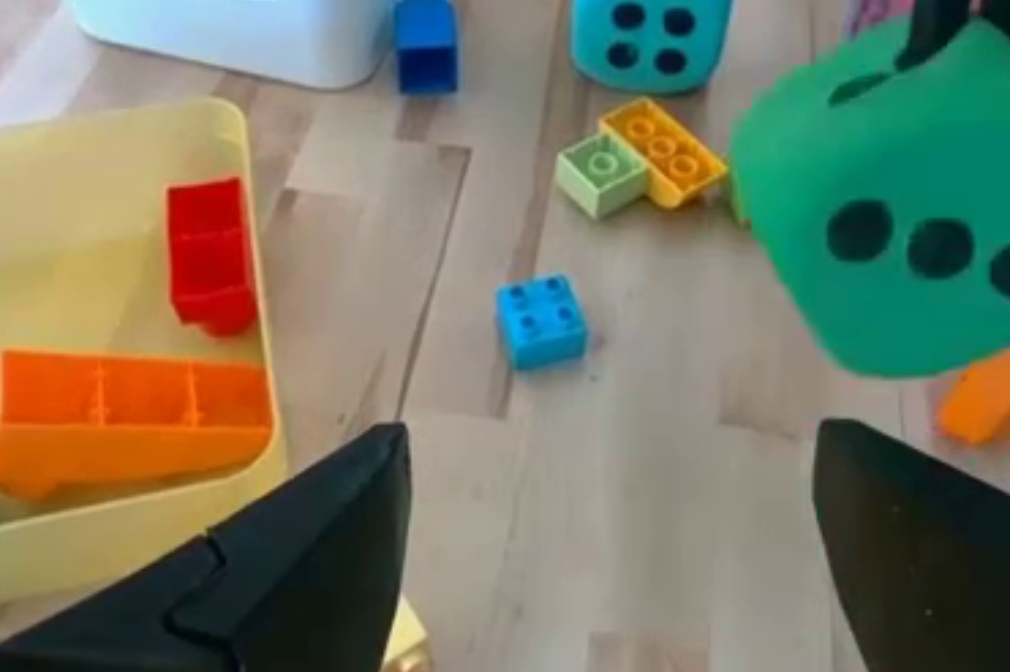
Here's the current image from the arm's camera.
(1) The blue block seen at <543, 322>: how wide (centimetres)? A rough figure will do. Reply in plain English.
Solution: 3 cm or so.
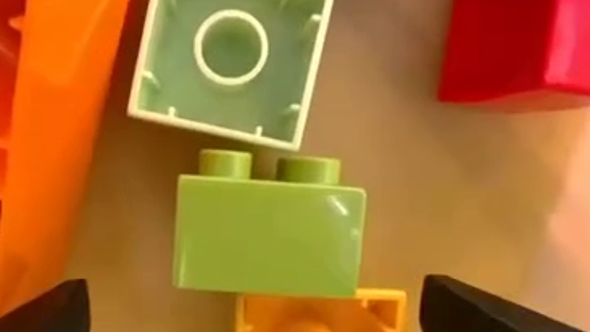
(2) The green block seen at <270, 234>: how wide (centimetres)? A rough figure will do. Reply in plain English.
Solution: 2 cm or so.
